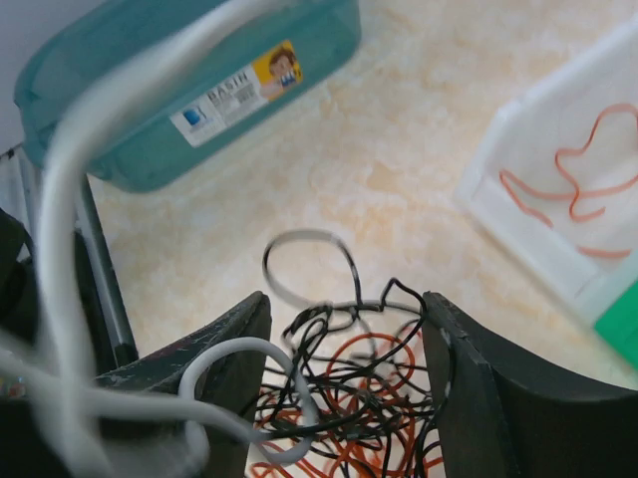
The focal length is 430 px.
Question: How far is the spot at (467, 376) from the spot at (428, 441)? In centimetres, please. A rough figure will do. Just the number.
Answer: 19

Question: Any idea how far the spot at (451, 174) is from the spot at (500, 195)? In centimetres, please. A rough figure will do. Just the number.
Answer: 8

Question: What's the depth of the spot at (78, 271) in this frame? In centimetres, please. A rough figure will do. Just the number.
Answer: 42

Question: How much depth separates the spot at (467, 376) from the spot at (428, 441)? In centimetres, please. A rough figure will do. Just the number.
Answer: 16

